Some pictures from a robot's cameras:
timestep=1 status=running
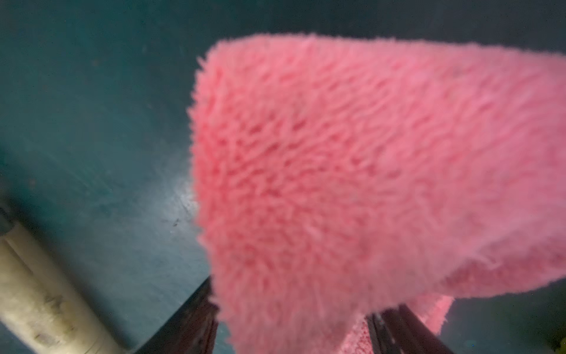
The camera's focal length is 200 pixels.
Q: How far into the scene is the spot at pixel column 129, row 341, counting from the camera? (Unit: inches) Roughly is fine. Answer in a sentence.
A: I'd say 6 inches.
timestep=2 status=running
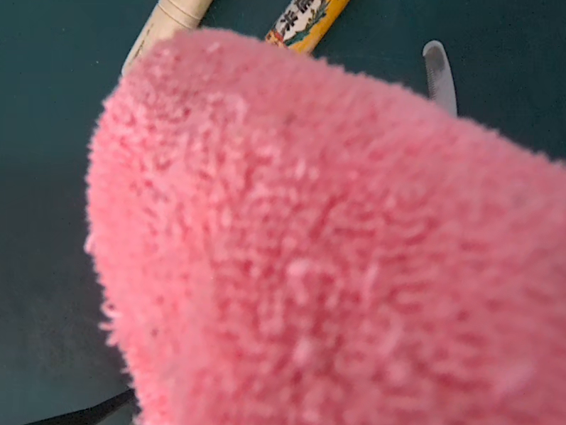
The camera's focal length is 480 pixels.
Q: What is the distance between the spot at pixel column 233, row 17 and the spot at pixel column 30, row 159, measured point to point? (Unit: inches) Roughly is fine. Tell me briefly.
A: Estimated: 7 inches.
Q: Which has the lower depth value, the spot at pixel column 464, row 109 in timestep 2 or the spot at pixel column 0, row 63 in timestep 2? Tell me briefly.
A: Closer: the spot at pixel column 464, row 109 in timestep 2
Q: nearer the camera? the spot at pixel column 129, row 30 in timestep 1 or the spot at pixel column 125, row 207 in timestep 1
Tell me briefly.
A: the spot at pixel column 129, row 30 in timestep 1
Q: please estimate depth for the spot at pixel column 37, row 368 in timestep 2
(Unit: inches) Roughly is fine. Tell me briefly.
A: Roughly 15 inches.
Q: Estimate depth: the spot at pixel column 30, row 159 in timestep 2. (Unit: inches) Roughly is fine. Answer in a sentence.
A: The spot at pixel column 30, row 159 in timestep 2 sits about 14 inches away.
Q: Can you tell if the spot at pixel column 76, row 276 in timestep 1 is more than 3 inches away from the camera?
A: yes
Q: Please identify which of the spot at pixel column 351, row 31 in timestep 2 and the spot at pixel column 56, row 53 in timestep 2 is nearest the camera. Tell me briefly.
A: The spot at pixel column 351, row 31 in timestep 2.
